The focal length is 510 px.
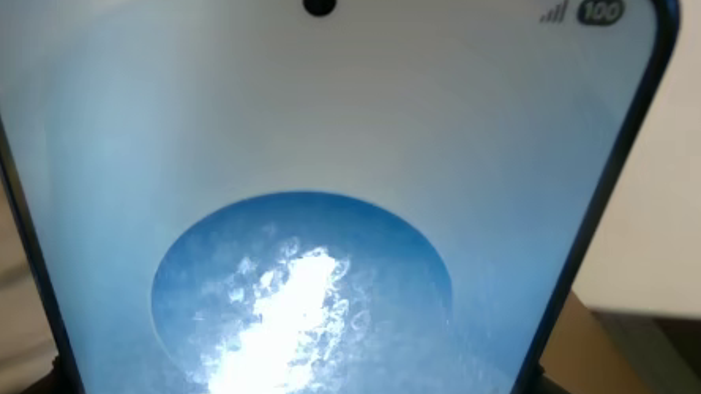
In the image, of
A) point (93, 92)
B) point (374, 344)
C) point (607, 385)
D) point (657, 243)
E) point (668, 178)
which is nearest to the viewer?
point (93, 92)

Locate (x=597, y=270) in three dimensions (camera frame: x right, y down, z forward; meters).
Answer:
(0.394, 0.119, 0.861)

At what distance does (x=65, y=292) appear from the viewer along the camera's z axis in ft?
0.245

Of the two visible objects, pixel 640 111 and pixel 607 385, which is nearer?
pixel 640 111

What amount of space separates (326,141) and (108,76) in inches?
1.12

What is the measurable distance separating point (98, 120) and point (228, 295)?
32mm

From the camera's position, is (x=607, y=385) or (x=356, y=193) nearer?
(x=356, y=193)

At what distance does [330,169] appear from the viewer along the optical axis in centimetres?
6.9

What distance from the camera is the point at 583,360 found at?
0.970 meters

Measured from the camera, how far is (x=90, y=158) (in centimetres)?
6.5

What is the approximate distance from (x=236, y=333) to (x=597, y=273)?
2.948 feet

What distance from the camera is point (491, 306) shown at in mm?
82

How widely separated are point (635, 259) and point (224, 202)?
77.7 cm

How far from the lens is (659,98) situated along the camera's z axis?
1.657 feet

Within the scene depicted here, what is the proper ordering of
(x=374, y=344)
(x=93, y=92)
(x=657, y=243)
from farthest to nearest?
1. (x=657, y=243)
2. (x=374, y=344)
3. (x=93, y=92)

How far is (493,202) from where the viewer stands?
7.3cm

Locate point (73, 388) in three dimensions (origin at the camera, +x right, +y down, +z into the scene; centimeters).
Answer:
(-4.8, 3.4, 8.4)

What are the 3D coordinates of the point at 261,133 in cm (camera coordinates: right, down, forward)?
(-1.2, -0.8, 6.6)

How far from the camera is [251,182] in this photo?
0.227 feet

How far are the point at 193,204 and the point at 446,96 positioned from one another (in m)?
0.036

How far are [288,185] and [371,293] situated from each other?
2.2cm

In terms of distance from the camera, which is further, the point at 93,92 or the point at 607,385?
the point at 607,385

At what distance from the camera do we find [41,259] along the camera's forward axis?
72 millimetres
